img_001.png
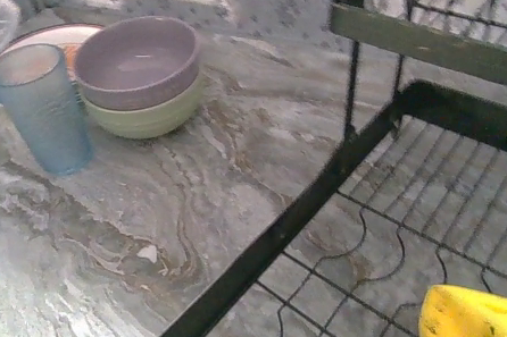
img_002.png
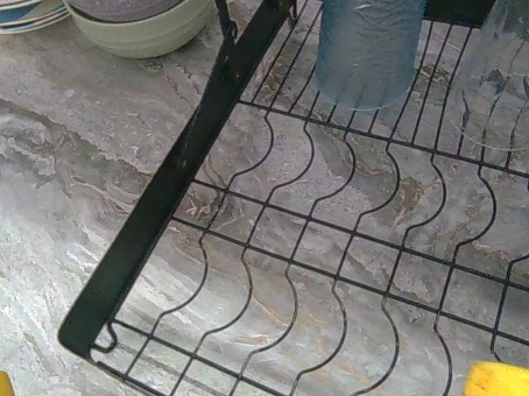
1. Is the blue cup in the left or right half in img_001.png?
left
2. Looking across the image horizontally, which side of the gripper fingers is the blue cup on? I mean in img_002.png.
right
